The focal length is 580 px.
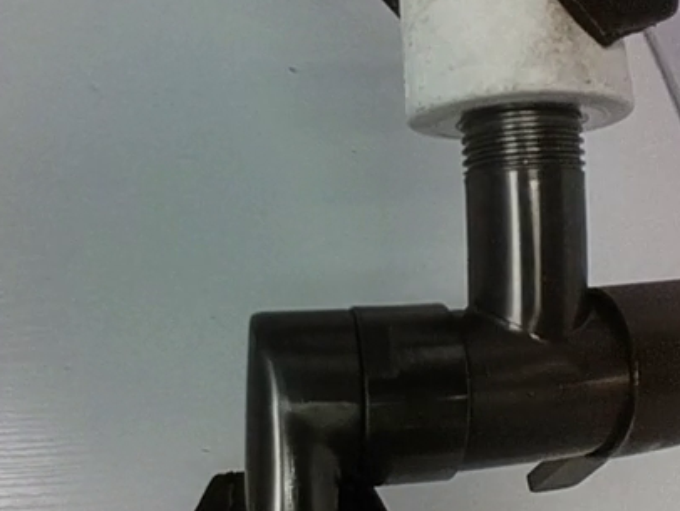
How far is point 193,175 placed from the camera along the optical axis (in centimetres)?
29.6

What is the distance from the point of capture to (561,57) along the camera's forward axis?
0.071m

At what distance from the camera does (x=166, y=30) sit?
12.38 inches

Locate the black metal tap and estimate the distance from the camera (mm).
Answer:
(525, 366), 78 mm

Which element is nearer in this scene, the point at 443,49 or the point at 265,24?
the point at 443,49

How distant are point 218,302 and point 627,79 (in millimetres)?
235

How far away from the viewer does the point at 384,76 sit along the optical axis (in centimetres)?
35.8

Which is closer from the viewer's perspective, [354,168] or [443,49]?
[443,49]

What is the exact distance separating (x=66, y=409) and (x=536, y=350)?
0.232 meters

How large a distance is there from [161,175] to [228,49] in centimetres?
9.3

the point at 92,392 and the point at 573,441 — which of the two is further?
the point at 92,392

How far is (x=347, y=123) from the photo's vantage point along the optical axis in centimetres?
33.9

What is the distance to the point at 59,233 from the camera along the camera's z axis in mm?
262

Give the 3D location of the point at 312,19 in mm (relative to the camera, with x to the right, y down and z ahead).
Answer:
(-16, -153, 353)

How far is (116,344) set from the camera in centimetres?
25.9

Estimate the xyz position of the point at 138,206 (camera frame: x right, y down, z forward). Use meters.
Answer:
(-0.102, -0.024, 0.281)

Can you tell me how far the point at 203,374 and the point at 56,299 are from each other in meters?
0.080

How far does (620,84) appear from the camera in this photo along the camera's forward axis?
75 millimetres
